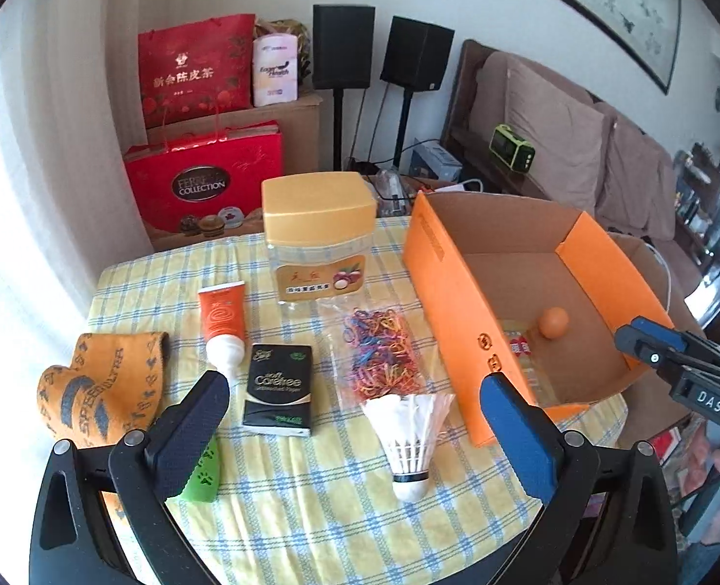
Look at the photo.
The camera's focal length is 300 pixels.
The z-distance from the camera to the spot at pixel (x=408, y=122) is 95.7 centimeters.
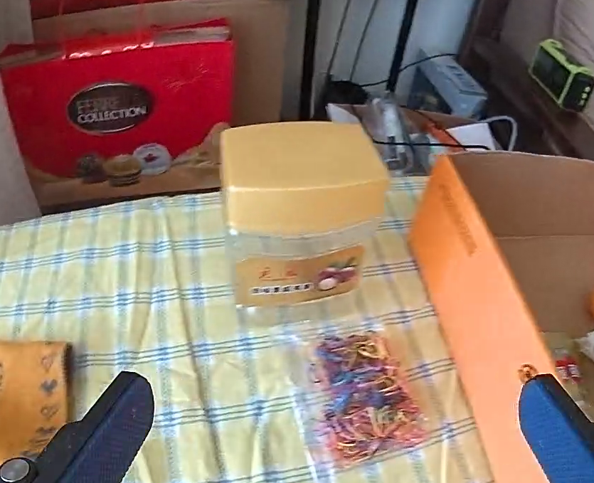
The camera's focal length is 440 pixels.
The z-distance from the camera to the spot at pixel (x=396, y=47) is 92.1 centimeters.
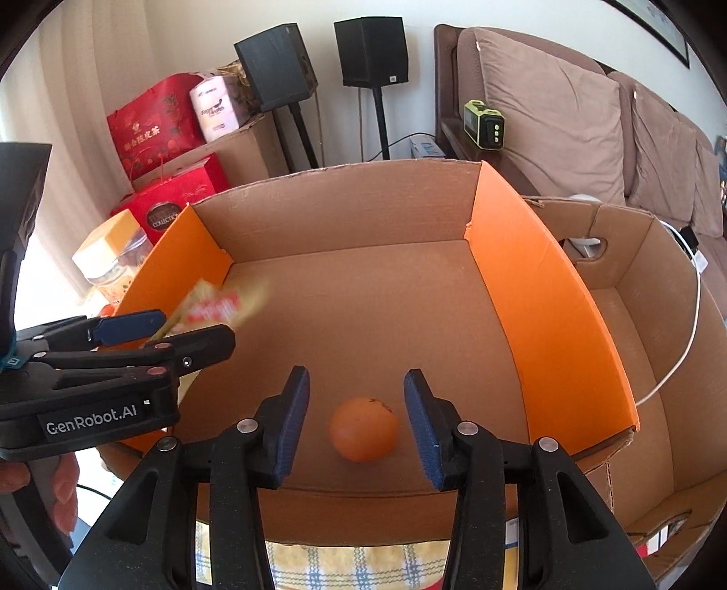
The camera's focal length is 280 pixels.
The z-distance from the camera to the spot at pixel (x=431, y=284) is 24.8 centimeters.
